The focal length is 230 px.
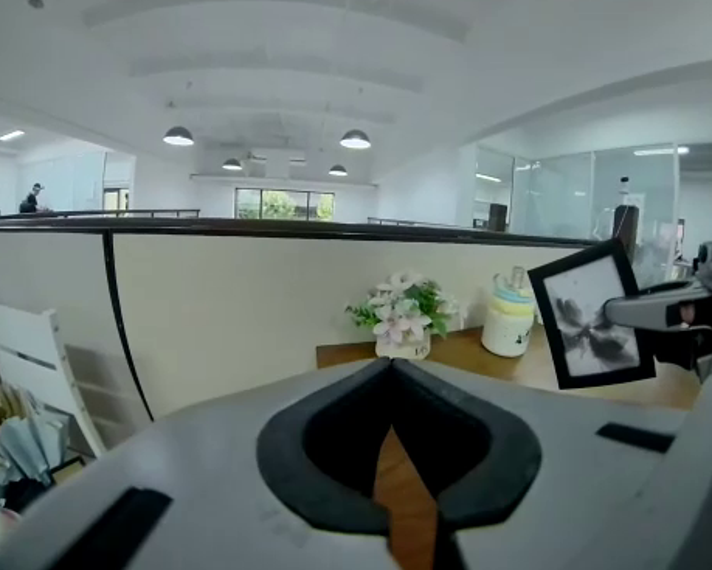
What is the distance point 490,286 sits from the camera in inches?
24.76

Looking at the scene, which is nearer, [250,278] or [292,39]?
[250,278]

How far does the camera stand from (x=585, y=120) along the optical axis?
1898 mm

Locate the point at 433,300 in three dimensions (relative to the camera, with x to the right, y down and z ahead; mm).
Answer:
(161, 35, 474)

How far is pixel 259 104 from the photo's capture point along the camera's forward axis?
3.665 meters

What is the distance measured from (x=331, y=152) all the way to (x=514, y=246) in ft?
18.363

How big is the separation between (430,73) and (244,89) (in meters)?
3.325

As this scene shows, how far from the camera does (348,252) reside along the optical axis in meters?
0.520

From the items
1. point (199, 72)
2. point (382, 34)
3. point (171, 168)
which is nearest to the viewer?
point (382, 34)

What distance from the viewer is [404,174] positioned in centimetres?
435.9

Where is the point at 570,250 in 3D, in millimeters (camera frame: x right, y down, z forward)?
(830, -104, 686)

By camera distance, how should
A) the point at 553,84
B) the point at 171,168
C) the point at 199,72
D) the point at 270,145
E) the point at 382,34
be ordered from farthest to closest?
the point at 270,145
the point at 171,168
the point at 199,72
the point at 382,34
the point at 553,84

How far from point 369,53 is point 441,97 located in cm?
132.0

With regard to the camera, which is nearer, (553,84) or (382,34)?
(553,84)

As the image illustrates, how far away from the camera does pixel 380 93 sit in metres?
3.347

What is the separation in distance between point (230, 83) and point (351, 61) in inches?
86.45

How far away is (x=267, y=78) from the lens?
9.743ft

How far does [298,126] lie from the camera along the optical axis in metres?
4.331

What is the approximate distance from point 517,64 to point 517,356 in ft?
9.571

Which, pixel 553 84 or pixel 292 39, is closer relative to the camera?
pixel 553 84

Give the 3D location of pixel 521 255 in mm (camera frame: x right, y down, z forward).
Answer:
(524, -79, 628)

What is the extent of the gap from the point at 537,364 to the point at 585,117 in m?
4.070

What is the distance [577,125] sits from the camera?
205.9 centimetres
